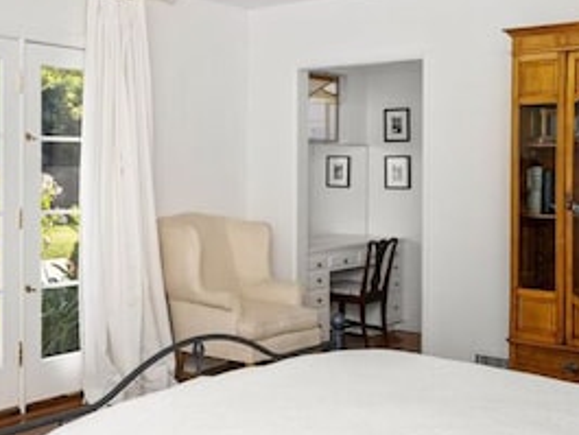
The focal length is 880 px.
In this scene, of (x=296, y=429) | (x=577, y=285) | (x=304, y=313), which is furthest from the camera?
(x=304, y=313)

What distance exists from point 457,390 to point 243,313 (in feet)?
8.03

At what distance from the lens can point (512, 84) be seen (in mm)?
4515

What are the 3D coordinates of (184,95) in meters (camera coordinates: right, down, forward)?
(-0.67, -0.78, 5.51)

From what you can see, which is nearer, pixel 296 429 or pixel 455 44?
pixel 296 429

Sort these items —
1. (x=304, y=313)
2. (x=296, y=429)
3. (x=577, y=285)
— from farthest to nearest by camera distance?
(x=304, y=313), (x=577, y=285), (x=296, y=429)

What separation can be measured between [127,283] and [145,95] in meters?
1.10

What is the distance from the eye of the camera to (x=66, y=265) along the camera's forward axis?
4769 mm

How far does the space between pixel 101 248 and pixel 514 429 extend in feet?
9.84

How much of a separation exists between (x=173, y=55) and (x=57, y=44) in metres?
0.96

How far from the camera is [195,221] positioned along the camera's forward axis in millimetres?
5445

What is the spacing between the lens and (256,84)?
19.8ft

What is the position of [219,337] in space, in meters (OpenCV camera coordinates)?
(-0.23, 0.39, 2.88)

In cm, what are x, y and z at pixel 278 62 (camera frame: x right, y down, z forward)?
(-8, -104, 592)

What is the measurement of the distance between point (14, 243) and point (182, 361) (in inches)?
58.7

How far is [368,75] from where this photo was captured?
7.44 m

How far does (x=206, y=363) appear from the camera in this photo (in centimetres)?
554

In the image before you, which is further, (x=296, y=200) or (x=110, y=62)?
(x=296, y=200)

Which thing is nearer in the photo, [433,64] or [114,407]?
[114,407]

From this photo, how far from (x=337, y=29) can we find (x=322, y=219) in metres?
2.36

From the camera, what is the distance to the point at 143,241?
4.96 m

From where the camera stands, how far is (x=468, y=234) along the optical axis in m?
5.16

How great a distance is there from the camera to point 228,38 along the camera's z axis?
5.86 metres
